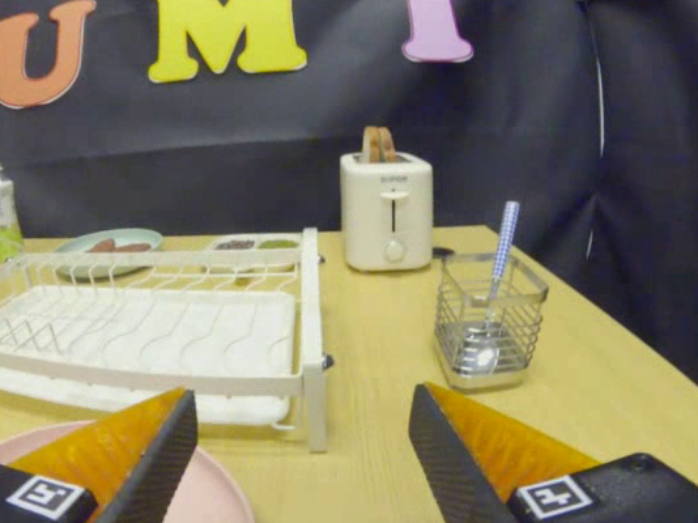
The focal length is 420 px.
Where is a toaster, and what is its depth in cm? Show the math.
Location: (387, 211)
Endpoints: (341, 211), (432, 211)
Size in the image = 432 - 341 = 91 px
Real size ~ 13.0 cm
Depth = focal length * real size / size in the image = 420 * 13.0 / 91 = 60.0 cm
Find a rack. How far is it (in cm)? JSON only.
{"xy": [115, 324], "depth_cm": 44.0}
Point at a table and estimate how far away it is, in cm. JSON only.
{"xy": [349, 521], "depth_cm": 19.5}
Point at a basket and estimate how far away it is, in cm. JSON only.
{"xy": [489, 319], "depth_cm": 34.0}
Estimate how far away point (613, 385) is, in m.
0.294
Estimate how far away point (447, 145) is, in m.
0.883
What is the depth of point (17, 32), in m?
0.746
